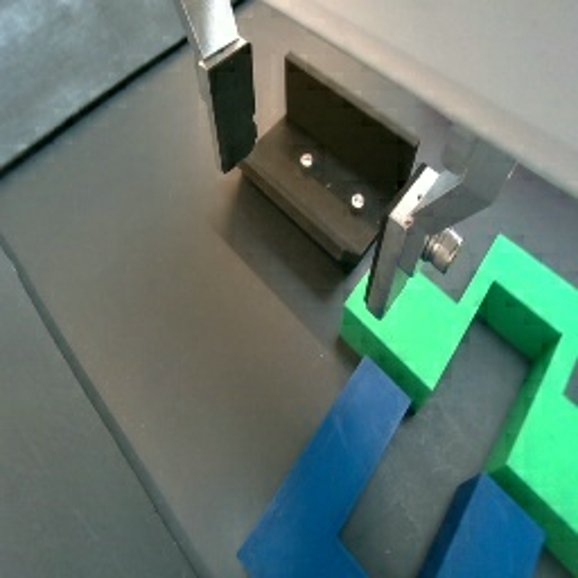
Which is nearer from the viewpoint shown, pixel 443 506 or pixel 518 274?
pixel 443 506

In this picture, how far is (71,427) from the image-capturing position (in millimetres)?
193

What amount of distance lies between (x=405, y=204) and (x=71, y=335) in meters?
0.227

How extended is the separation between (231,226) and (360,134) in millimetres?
110

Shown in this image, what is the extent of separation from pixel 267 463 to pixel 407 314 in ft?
0.339

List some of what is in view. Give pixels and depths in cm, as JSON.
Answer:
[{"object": "fixture", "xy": [342, 159], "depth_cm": 28.7}]

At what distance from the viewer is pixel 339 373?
0.223 meters

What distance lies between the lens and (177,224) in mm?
275

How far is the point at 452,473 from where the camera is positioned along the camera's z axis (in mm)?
197

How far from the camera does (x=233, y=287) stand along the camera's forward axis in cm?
25.0

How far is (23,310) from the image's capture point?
9.17 inches

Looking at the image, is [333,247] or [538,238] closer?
[333,247]

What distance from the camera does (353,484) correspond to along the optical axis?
168 millimetres

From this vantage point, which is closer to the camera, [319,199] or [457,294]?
[457,294]

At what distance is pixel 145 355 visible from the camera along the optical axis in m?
0.231

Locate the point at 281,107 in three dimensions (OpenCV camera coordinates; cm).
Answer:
(-0.1, -12.8, 33.0)

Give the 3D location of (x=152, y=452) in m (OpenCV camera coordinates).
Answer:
(-0.077, 0.072, 0.206)

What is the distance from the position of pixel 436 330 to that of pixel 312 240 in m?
0.103
